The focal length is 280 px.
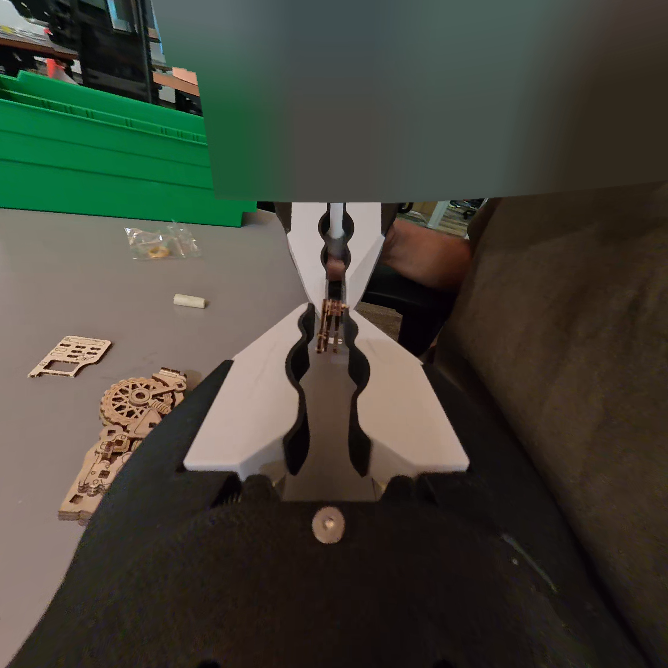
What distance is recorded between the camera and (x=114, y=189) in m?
0.327

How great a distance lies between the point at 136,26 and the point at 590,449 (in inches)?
54.11

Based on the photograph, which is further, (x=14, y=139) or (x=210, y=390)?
(x=14, y=139)

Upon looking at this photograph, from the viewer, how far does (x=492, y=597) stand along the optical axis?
4.2 cm

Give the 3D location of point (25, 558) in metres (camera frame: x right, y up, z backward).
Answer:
(-0.129, -0.094, -0.117)

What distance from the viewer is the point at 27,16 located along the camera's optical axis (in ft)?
6.811

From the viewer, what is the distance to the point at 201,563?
4.5 cm

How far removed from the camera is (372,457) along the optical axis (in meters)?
0.071

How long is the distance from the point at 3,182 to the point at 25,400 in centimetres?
27.6

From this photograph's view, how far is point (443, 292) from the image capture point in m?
0.366

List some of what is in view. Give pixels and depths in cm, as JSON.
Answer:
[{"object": "grey worktop", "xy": [90, 289], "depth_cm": 24.4}, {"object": "small white stick", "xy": [189, 300], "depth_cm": 25.6}]

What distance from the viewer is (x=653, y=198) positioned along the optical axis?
13.3 centimetres

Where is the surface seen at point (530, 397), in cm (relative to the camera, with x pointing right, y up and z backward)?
(10.9, -3.6, -15.6)

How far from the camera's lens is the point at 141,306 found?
0.245 m

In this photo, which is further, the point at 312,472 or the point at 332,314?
the point at 312,472

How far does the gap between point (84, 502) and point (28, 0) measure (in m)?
3.913

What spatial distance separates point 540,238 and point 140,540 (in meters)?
0.248

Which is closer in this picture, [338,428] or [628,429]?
[628,429]
